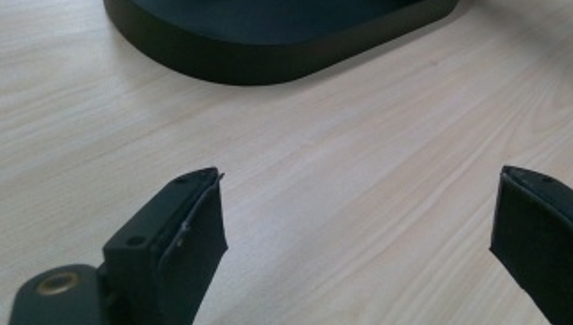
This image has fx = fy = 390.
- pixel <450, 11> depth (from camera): 29.8 centimeters.
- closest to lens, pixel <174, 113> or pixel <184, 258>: Pixel <184, 258>.
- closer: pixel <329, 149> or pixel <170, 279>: Pixel <170, 279>.
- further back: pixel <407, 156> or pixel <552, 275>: Pixel <407, 156>.
